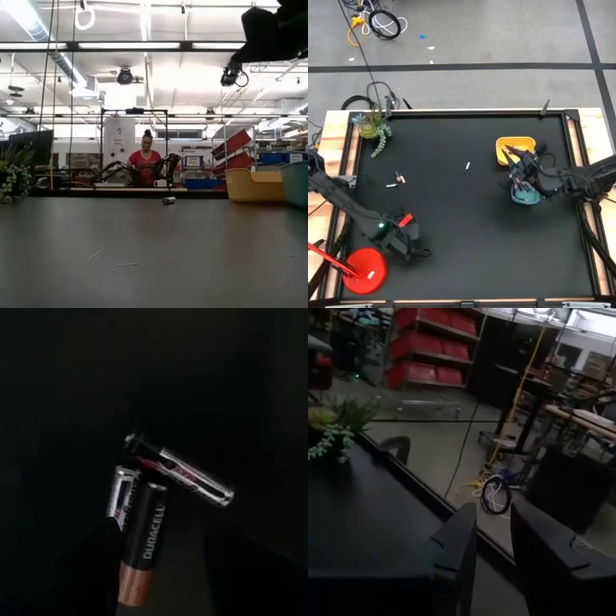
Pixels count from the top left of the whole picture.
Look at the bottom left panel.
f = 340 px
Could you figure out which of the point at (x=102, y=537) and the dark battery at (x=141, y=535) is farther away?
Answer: dark battery at (x=141, y=535)
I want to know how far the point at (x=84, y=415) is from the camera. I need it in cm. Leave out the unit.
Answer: 13.5
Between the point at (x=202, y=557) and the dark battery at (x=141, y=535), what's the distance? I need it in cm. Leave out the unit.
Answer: 3.0
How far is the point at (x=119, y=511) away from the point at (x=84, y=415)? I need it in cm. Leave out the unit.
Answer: 4.1
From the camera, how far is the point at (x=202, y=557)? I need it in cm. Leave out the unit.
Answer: 14.6
